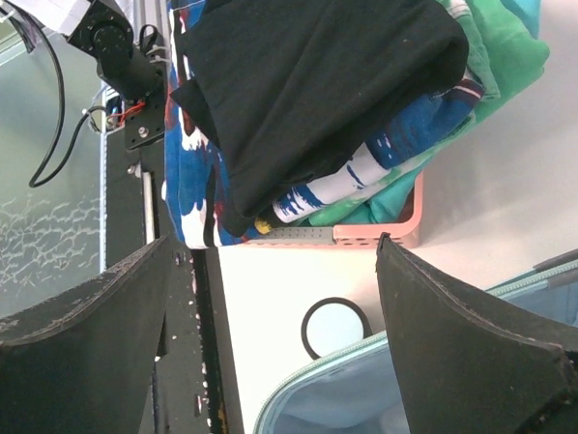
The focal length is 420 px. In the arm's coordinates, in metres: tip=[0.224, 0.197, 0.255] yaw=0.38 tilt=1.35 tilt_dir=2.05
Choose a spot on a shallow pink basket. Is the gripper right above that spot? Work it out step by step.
Shallow pink basket: pixel (341, 236)
Spot straight below the gripper: (390, 332)
Offset right in the picture ≈ -0.016 m
Offset up in the picture ≈ 0.061 m
Picture right, in the arm's axes = (cos(yaw), sin(yaw)) = (cos(0.38), sin(0.38)) = (0.929, 0.371)
Picture up, in the arm's axes = (-sin(yaw), cos(yaw)) = (-0.371, 0.929)
Move = offset right × picture right + offset up × picture up = -0.016 × (0.929, 0.371) + 0.061 × (-0.371, 0.929) = (-0.037, 0.051) m
Target = tip + move = (0.224, 0.197) + (-0.037, 0.051) = (0.187, 0.248) m
Distance to move = √((-0.037)² + 0.051²) = 0.063 m
Lined up (within 0.02 m)? 0.063 ≥ 0.02, so no
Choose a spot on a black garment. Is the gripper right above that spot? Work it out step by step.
Black garment: pixel (315, 47)
Spot straight below the gripper: (390, 332)
Offset right in the picture ≈ -0.004 m
Offset up in the picture ≈ 0.168 m
Picture right, in the arm's axes = (cos(yaw), sin(yaw)) = (cos(0.38), sin(0.38)) = (0.929, 0.371)
Picture up, in the arm's axes = (-sin(yaw), cos(yaw)) = (-0.371, 0.929)
Move = offset right × picture right + offset up × picture up = -0.004 × (0.929, 0.371) + 0.168 × (-0.371, 0.929) = (-0.066, 0.155) m
Target = tip + move = (0.224, 0.197) + (-0.066, 0.155) = (0.158, 0.352) m
Distance to move = √((-0.066)² + 0.155²) = 0.168 m
Lined up (within 0.02 m)? 0.168 ≥ 0.02, so no
